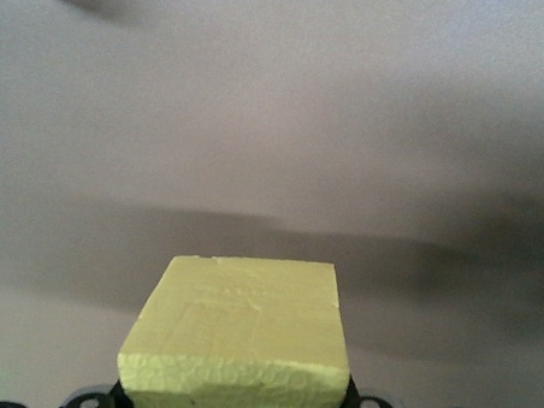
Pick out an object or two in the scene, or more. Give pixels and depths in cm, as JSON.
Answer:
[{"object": "yellow cube", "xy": [235, 371], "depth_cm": 11.3}]

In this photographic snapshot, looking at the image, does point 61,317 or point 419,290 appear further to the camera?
point 61,317

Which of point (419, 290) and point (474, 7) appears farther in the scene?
point (419, 290)

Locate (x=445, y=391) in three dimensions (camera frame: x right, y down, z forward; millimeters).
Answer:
(97, 105, 259)

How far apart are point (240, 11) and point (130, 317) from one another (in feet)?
0.552

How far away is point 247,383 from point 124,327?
0.541 feet

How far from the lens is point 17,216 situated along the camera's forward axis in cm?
23.4

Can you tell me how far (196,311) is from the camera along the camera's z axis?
0.133 metres

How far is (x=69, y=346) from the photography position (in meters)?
0.268

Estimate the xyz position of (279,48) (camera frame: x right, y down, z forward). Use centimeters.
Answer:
(0.3, -6.3, 19.0)

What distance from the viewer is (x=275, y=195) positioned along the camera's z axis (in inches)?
8.57

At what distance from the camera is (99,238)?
0.235 metres

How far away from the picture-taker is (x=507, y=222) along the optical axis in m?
0.213

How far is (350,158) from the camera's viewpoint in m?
0.207

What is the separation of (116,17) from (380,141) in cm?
12.2

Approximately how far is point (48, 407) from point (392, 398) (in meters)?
0.210

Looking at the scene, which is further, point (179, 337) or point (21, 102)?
point (21, 102)

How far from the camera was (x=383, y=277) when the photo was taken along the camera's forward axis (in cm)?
23.1
